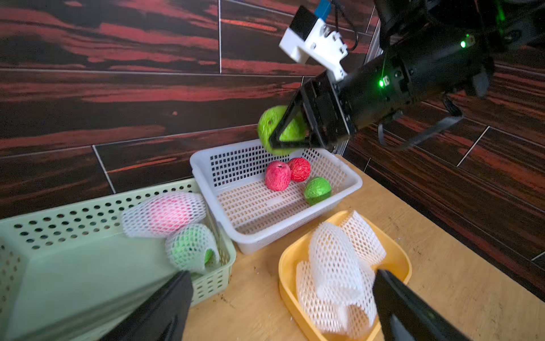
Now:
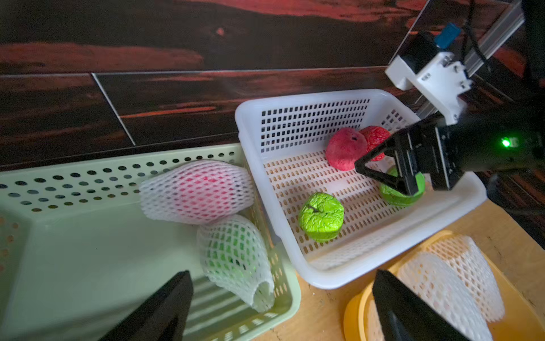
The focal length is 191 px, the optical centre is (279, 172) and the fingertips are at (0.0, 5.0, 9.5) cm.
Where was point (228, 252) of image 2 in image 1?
[188, 246]
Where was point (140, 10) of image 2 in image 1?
[126, 108]
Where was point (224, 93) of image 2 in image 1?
[181, 148]
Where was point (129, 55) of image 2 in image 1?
[118, 132]
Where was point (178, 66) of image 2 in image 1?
[149, 135]
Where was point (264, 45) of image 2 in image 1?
[204, 116]
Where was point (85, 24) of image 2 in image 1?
[88, 118]
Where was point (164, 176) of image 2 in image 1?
[139, 204]
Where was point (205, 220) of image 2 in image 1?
[170, 231]
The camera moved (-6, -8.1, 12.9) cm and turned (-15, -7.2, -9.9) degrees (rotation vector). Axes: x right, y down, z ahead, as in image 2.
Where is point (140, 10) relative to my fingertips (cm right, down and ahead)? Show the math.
Same point in image 1: (126, 108)
Lens distortion: small
With the camera's turn undone = (126, 108) rotated by (15, 7.2, 9.9) degrees = (161, 28)
Disparity in x = 161 - 140 = 21 px
Pixels from centre = 161 - 279 = -118 px
Depth = (focal length * move right - pixels from centre * move ahead) / disparity = (191 * (-6) - (-118) * 12.9) / 21 = (-1146 - (-1522.2)) / 21 = 376.2 / 21 = 17.9 cm
Right of the camera ~ -13.0 cm
Down from the camera ~ -14.1 cm
Offset = (right, down, depth) - fingertips = (-13.0, -14.1, 17.9) - (0.0, 5.0, 9.5) = (-13.0, -19.1, 8.4) cm
Between the fingers? no
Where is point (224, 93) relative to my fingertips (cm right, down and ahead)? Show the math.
Same point in image 1: (181, 148)
Lens distortion: small, but non-square pixels can throw off triangulation
Depth ~ 26.7 cm
Right of the camera ~ -7.7 cm
Down from the camera ~ -10.4 cm
Offset = (right, down, depth) - fingertips = (-7.7, -10.4, 26.7) - (0.0, 5.0, 9.5) = (-7.7, -15.4, 17.2) cm
Between the fingers? no
